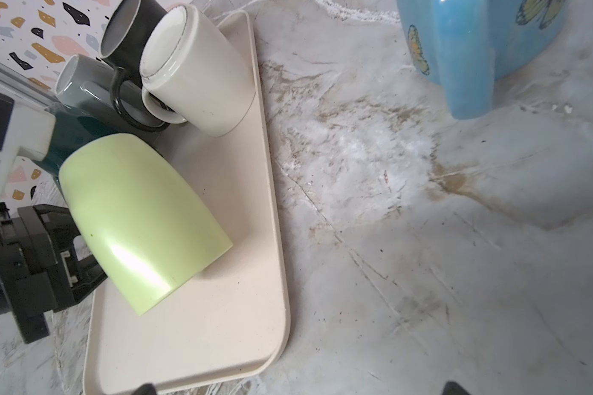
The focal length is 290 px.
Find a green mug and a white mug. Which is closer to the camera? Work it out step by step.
Green mug: pixel (153, 234), depth ≈ 18.1 cm
White mug: pixel (196, 74), depth ≈ 25.0 cm
Compare the depths: 18.1 < 25.0
Closer to the camera: green mug
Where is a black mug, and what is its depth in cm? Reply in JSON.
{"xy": [139, 12], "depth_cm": 27.5}
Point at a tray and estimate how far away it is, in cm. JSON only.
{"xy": [213, 333], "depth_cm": 24.3}
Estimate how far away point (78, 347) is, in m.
0.362
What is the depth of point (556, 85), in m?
0.159
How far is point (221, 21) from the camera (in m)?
0.393
